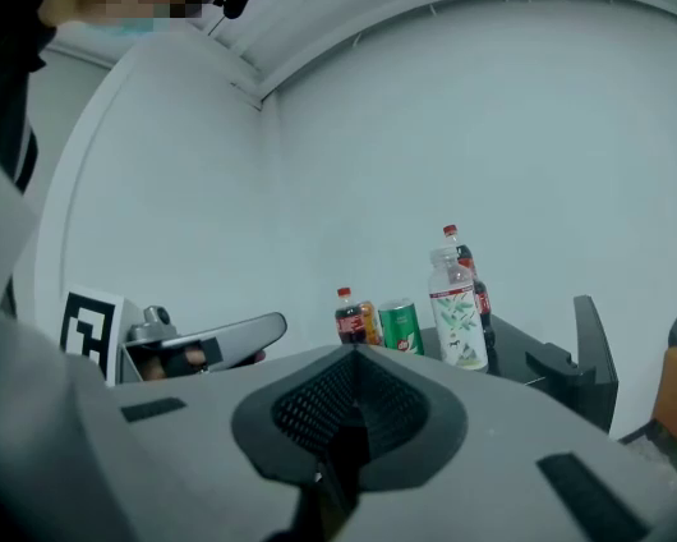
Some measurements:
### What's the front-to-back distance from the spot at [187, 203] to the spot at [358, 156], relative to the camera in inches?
Approximately 5.2 inches.

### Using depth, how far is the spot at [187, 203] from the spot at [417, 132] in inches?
Around 42.0 inches, point to point.

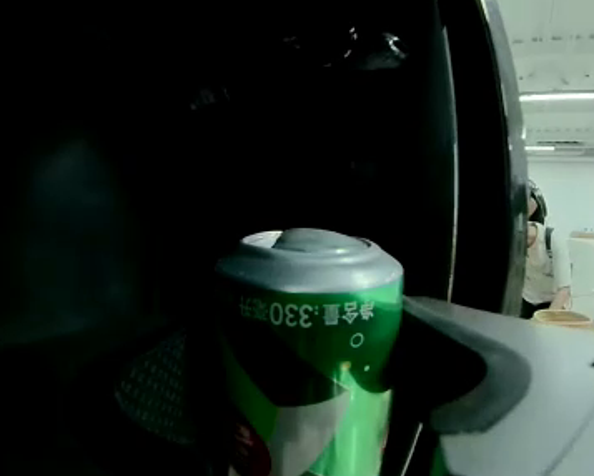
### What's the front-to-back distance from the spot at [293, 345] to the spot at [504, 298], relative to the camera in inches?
Approximately 2.2 inches.

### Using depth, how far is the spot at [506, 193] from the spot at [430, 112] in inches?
Around 2.9 inches, point to point.

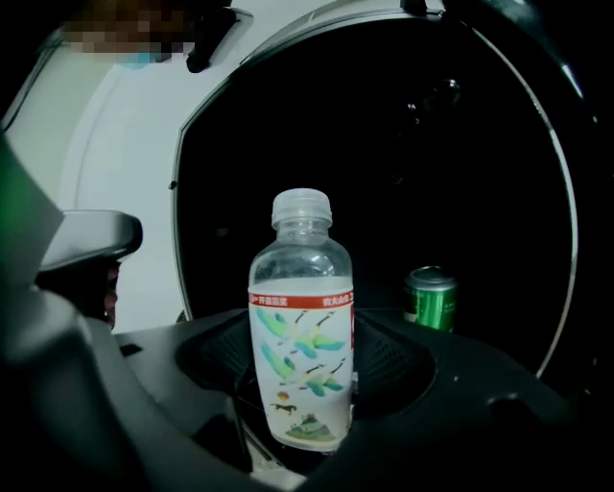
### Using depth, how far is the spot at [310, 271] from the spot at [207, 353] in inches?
Around 2.2 inches, point to point.

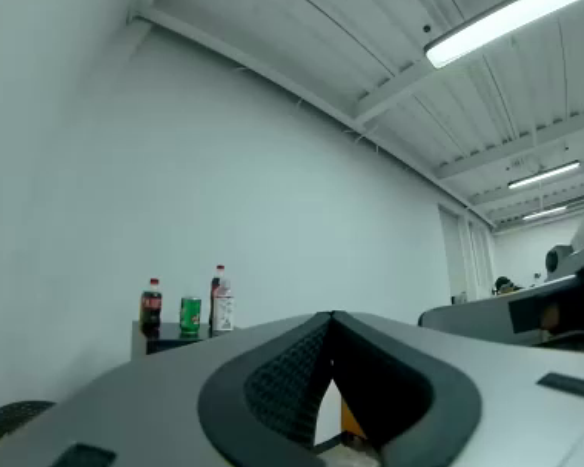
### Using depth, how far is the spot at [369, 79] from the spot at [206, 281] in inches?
Around 78.4 inches, point to point.

